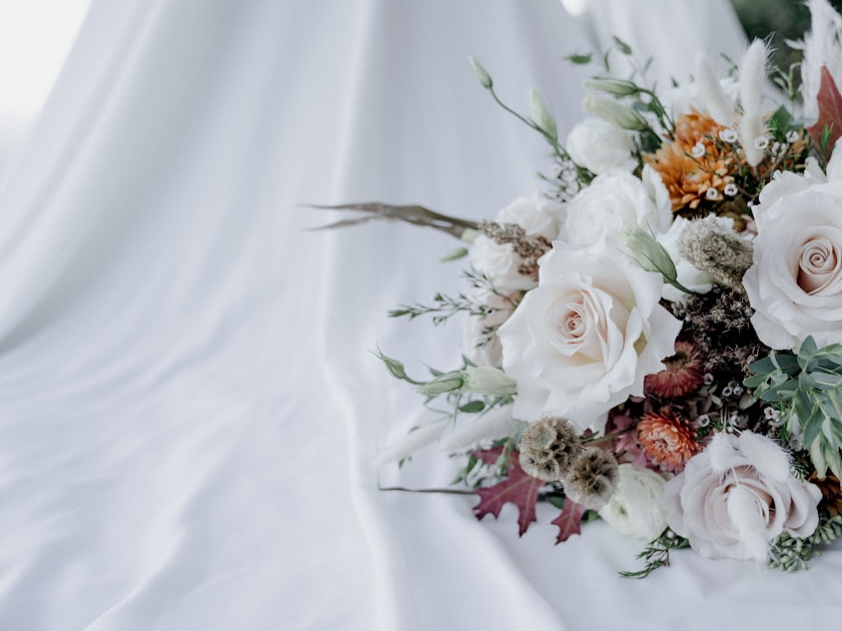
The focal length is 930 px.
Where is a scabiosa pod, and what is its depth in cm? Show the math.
Pixel: (549, 448)
Edge pixels: (529, 474), (570, 422)
Apparent size = √((570 - 529)² + (474 - 422)²) = 66 px
Actual size ≈ 3.4 cm
Depth = focal length × actual size / apparent size = 930 × 3.4 / 66 = 47.9 cm
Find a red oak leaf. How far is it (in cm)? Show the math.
Pixel: (836, 112)
Edge pixels: (829, 157), (830, 71)
Apparent size = √((830 - 829)² + (157 - 71)²) = 86 px
Actual size ≈ 5.0 cm
Depth = focal length × actual size / apparent size = 930 × 5.0 / 86 = 54.1 cm
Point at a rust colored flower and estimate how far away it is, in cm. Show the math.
Pixel: (691, 162)
Edge pixels: (688, 207), (694, 110)
Apparent size = √((694 - 688)² + (207 - 110)²) = 97 px
Actual size ≈ 5.8 cm
Depth = focal length × actual size / apparent size = 930 × 5.8 / 97 = 55.6 cm
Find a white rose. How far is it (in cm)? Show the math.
Pixel: (586, 335)
Edge pixels: (522, 419), (638, 266)
Apparent size = √((638 - 522)² + (419 - 266)²) = 192 px
Actual size ≈ 9.9 cm
Depth = focal length × actual size / apparent size = 930 × 9.9 / 192 = 48.0 cm
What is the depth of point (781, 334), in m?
0.46
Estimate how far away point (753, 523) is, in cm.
46.2
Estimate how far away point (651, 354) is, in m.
0.47
